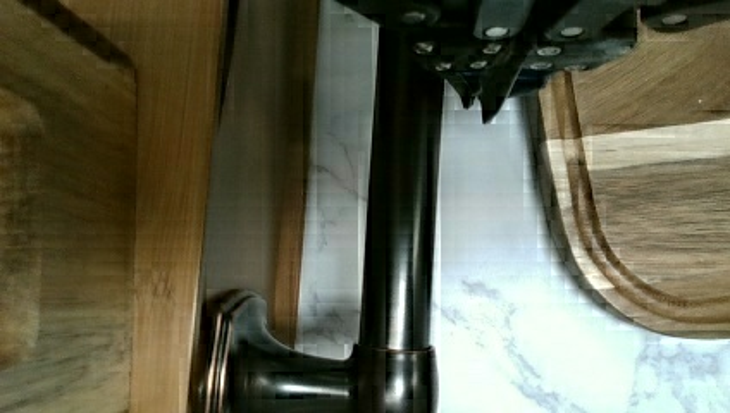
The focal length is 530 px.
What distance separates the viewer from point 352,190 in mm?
225

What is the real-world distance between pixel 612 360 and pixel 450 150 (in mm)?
109

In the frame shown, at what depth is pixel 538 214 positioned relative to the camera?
0.223m

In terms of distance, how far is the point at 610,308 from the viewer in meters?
0.218

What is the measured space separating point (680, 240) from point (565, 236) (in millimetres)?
45

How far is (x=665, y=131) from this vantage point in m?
0.217

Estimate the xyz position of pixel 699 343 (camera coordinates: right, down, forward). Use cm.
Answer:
(13.3, 5.8, 21.7)

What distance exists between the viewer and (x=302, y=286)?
0.222 m

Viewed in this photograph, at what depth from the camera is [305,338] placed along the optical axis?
0.221 metres

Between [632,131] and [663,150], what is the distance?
14mm

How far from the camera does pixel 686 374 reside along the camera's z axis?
21.7 cm

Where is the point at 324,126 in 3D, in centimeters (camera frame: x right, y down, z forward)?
(-2.1, -3.2, 22.7)

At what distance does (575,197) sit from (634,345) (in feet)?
0.216

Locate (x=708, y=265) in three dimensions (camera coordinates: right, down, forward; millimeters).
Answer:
(133, 26, 211)

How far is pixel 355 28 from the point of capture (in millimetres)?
230

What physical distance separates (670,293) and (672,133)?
0.212 ft

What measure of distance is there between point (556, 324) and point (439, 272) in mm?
52

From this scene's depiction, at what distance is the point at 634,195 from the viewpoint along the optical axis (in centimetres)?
21.2
